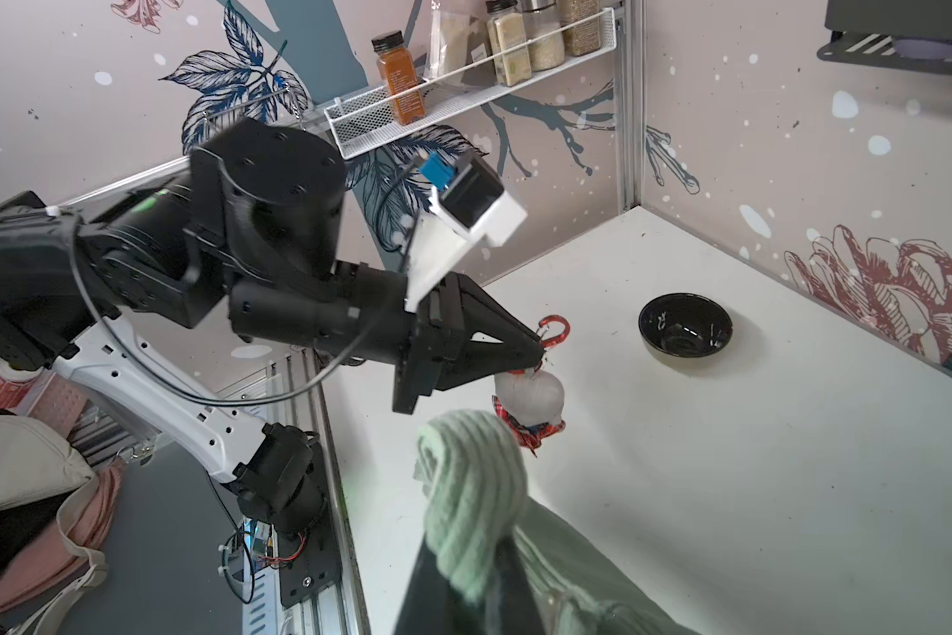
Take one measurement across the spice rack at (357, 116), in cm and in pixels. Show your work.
Real size ≈ 45.0 cm
Edge pixels: (332, 132), (615, 20)
Apparent size = √((615 - 332)² + (132 - 20)²) = 304 px
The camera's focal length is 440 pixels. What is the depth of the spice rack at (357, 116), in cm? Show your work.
Distance = focal length · real size / apparent size = 440 · 45.0 / 304 = 65.1 cm
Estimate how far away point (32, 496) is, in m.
0.626
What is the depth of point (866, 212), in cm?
57.4
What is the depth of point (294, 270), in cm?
23.3
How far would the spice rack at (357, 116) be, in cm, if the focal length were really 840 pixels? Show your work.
Distance = focal length · real size / apparent size = 840 · 45.0 / 304 = 124.3 cm
